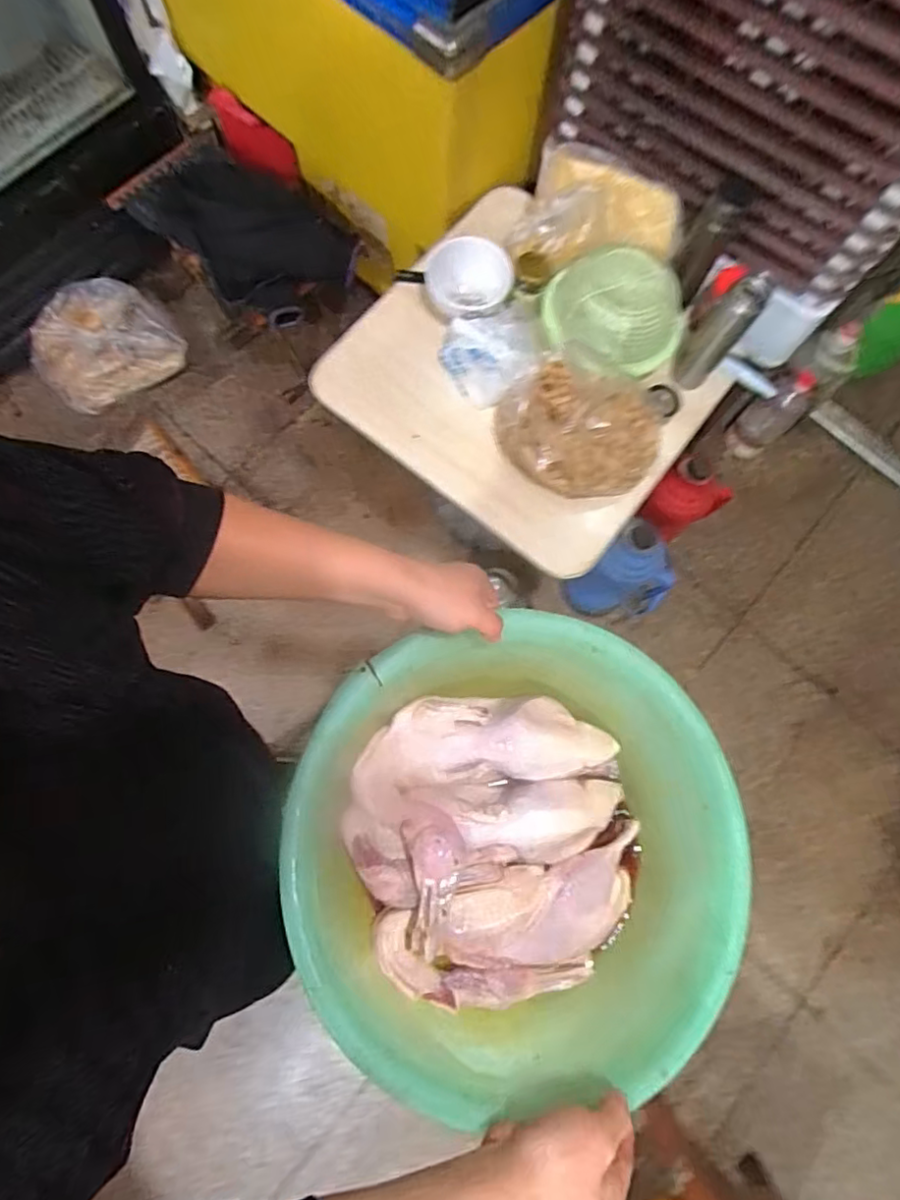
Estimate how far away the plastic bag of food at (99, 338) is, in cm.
150.8
